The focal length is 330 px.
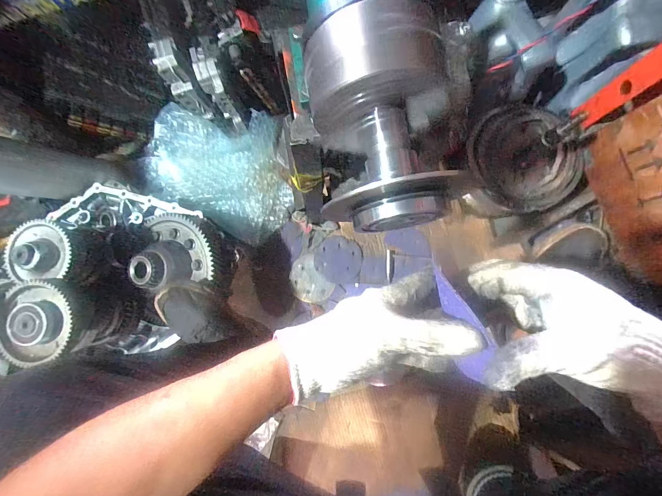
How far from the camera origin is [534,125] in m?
0.632

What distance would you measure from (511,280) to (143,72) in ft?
3.225

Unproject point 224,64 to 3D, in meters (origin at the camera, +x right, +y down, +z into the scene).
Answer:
(-0.210, -0.362, 0.655)

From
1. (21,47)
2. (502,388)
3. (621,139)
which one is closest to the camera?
(502,388)

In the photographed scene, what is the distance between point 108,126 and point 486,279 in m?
0.954

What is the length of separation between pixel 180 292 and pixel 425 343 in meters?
0.530

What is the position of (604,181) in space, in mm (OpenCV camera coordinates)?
(505, -122, 614)

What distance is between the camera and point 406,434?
787mm

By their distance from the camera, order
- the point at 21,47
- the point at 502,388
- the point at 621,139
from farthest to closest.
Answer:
1. the point at 21,47
2. the point at 621,139
3. the point at 502,388

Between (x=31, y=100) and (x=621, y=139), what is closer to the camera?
(x=621, y=139)

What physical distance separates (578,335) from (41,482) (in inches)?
14.06

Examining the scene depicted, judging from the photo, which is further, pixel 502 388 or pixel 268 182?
pixel 268 182

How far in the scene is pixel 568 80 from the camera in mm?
699

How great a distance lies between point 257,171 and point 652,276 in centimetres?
83.6

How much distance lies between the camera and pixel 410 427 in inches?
31.01

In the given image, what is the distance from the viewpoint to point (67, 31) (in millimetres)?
703

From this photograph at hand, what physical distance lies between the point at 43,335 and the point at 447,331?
659 mm

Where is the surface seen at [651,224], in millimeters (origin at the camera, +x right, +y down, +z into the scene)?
(536, -39, 555)

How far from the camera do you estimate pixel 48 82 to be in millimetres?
690

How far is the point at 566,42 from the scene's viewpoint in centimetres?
69.0

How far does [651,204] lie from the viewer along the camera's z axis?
1.790 ft

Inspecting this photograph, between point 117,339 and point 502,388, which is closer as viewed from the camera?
point 502,388

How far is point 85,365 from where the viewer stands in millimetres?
668
